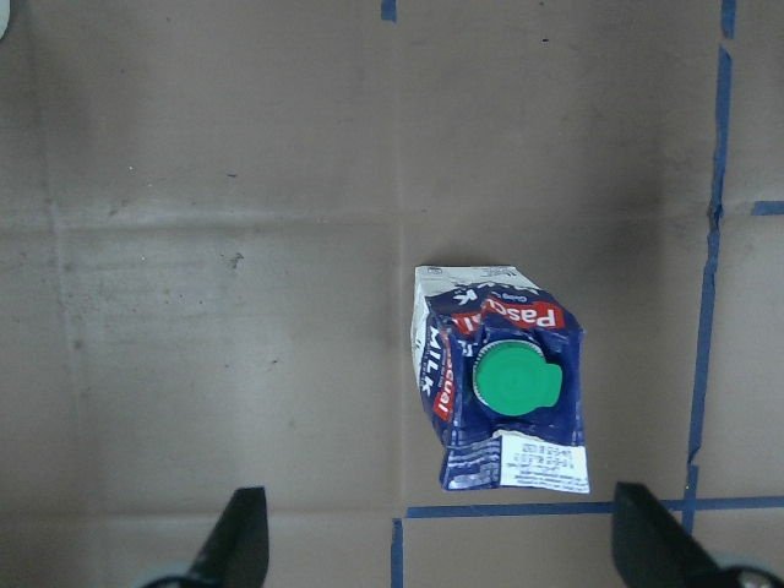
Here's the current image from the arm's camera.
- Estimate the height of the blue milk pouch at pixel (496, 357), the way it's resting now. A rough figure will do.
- Its top is 196 millimetres up.
